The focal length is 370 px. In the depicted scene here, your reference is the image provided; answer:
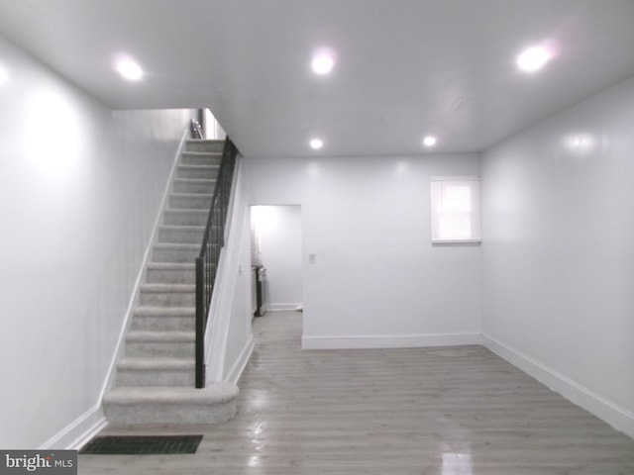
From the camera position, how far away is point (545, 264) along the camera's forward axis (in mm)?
3744

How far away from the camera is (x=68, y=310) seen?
2.64m

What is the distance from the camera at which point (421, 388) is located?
3719 mm

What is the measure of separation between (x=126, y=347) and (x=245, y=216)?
217 cm

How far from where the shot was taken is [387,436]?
280 cm

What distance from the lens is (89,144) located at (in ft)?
9.52

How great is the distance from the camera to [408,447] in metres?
2.66

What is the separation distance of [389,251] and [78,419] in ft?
12.6

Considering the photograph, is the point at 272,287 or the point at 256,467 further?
the point at 272,287

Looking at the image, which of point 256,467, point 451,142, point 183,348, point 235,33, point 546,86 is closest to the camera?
point 235,33

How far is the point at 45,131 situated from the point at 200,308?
64.6 inches

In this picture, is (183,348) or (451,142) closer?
(183,348)

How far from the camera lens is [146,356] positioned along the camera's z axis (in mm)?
3430

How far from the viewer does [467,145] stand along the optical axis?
4801mm

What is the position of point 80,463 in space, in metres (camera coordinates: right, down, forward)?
(-1.58, 1.52, 2.51)

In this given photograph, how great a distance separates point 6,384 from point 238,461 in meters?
1.45

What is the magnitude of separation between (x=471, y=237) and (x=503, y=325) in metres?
1.25

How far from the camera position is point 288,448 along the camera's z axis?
267cm

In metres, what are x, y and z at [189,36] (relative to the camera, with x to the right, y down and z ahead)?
(-0.71, -1.13, 2.10)

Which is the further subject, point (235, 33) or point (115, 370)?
point (115, 370)

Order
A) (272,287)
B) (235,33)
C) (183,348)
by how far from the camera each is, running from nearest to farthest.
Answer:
(235,33), (183,348), (272,287)

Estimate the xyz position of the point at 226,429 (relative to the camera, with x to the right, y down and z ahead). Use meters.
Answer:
(-0.71, 1.52, 2.94)

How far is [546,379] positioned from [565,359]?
1.23 feet
